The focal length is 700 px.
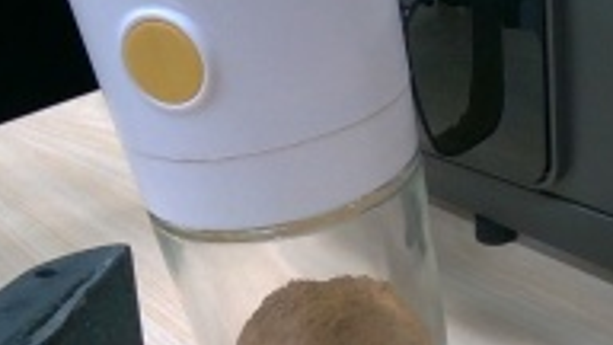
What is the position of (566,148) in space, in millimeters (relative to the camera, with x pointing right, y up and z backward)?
(77, 7, -197)

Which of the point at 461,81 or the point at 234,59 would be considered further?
the point at 461,81

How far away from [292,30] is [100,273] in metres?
0.05

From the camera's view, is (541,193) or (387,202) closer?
(387,202)

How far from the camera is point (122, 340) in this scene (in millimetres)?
89

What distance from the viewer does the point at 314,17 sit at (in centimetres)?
11.2

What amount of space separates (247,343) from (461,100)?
0.12m

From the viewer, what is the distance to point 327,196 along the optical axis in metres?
0.12

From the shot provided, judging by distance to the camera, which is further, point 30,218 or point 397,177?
point 30,218

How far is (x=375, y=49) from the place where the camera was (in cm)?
12.0

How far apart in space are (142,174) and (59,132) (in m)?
0.36

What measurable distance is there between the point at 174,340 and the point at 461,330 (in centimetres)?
9.5

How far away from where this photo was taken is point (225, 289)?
136 mm

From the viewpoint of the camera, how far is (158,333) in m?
0.24

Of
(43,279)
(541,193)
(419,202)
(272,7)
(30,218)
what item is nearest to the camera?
(43,279)

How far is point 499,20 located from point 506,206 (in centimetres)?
6.8

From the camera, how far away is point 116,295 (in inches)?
3.47

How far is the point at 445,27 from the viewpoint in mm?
213

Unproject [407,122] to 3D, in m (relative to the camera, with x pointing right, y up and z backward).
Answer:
(0.020, 0.009, -0.132)

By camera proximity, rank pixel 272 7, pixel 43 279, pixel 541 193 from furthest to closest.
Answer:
pixel 541 193, pixel 272 7, pixel 43 279

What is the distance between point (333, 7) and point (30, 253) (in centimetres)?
24.4

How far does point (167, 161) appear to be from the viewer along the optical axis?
124 mm

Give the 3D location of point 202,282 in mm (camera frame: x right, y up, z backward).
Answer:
(-20, -22, -138)
